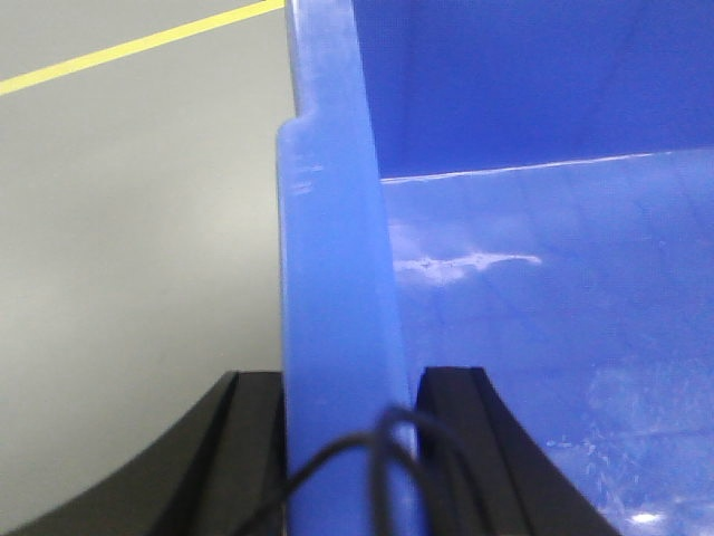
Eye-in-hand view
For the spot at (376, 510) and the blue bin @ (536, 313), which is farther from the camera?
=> That would be the blue bin @ (536, 313).
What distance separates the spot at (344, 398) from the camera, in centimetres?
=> About 9.1 cm from the camera.
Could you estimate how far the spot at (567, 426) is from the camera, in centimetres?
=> Around 25.6 cm.
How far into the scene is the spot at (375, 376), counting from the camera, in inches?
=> The camera is 3.6 in from the spot at (375, 376).
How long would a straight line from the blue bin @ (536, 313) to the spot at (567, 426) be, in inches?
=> Somewhere around 2.2 in.
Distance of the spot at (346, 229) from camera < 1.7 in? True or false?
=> False.
